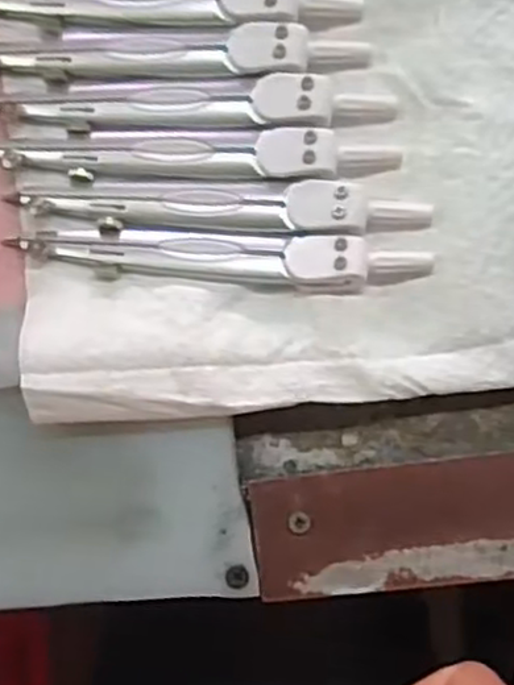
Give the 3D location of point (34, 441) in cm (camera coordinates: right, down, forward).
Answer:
(-7.1, 3.2, 27.3)

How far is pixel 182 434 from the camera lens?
26.8 centimetres

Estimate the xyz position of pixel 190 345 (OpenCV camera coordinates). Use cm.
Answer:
(-2.0, 0.2, 25.9)

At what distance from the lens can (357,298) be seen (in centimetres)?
26.3

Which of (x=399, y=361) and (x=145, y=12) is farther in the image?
(x=145, y=12)

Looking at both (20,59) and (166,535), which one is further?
(20,59)

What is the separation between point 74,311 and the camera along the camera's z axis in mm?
267

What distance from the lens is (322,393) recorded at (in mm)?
254

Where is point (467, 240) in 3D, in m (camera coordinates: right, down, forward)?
(0.061, -0.028, 0.260)

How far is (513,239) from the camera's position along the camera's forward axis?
25.9cm

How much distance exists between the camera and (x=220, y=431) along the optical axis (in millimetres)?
267

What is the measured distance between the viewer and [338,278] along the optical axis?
26.1cm

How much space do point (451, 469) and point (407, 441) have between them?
1.5 cm

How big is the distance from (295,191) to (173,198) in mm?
38

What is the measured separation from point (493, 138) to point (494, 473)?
0.10m

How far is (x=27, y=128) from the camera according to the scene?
0.29m

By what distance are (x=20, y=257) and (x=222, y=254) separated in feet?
0.22

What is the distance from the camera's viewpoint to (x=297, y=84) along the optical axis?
0.27m

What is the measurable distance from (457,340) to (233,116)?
95 millimetres
